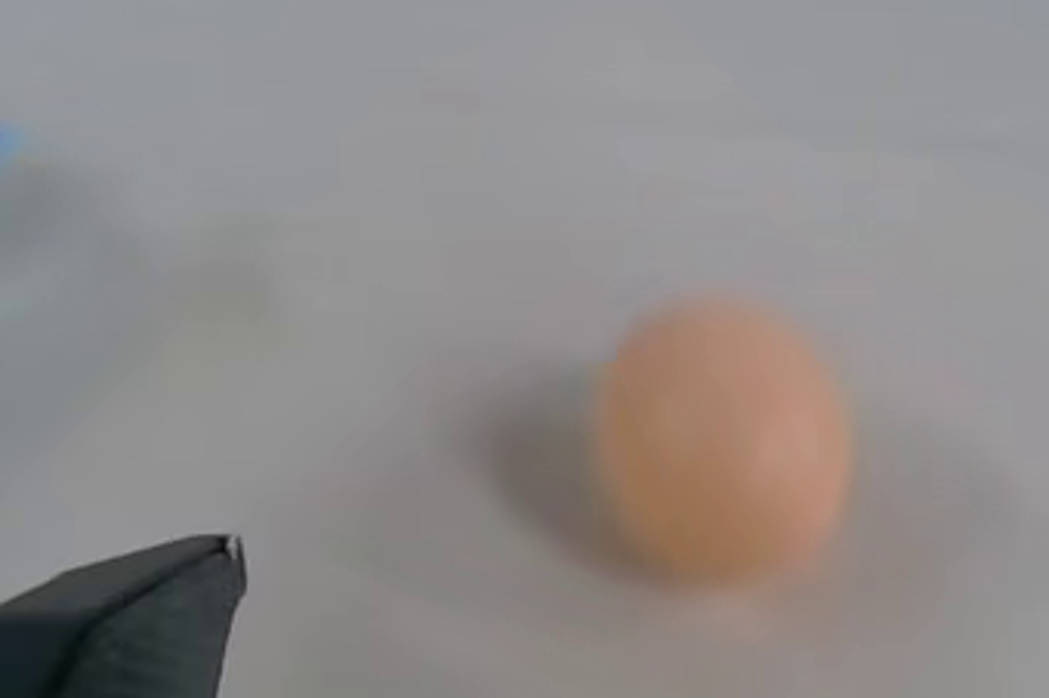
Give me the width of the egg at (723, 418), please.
3.8 cm

